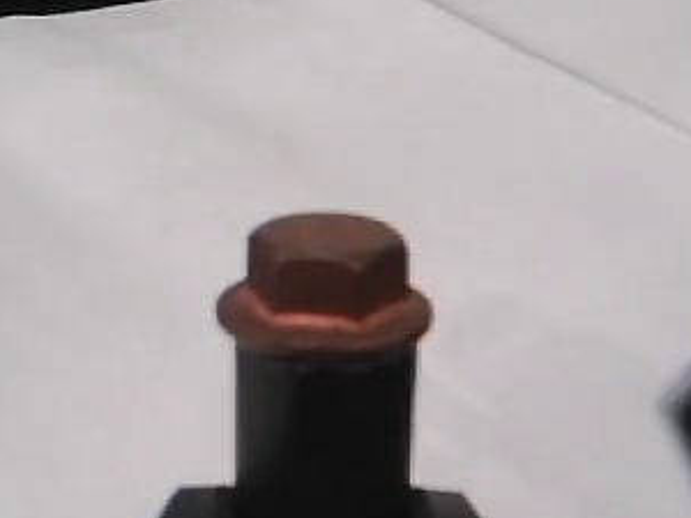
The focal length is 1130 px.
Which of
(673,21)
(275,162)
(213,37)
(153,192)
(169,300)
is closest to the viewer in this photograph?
(169,300)

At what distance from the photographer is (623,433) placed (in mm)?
397

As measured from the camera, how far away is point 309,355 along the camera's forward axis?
100 millimetres

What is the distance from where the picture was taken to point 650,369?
0.433 metres

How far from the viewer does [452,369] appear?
40.0 cm

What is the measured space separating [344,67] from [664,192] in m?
0.170

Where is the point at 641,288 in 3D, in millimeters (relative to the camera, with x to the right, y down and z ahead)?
(123, 13, 479)

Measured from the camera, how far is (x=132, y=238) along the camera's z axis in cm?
41.2

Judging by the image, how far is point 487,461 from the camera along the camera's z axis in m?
0.367

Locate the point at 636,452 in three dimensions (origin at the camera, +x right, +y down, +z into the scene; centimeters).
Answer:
(9.9, 6.6, 39.1)

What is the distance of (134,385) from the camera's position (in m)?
0.351

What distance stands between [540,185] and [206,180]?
164mm

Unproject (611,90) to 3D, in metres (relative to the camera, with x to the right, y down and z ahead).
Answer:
(0.150, -0.095, 0.651)

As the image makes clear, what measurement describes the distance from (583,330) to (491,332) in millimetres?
42

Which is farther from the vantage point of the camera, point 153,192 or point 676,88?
point 676,88

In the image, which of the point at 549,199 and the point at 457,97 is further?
the point at 457,97

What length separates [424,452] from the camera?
362 millimetres

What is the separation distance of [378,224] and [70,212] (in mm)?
325

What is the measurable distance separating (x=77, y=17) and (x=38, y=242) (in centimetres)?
18.8

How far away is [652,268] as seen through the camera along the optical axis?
49.7cm

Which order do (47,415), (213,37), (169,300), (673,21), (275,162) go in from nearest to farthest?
(47,415) < (169,300) < (275,162) < (213,37) < (673,21)

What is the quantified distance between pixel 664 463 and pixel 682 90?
34.8 centimetres

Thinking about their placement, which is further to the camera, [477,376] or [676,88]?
[676,88]
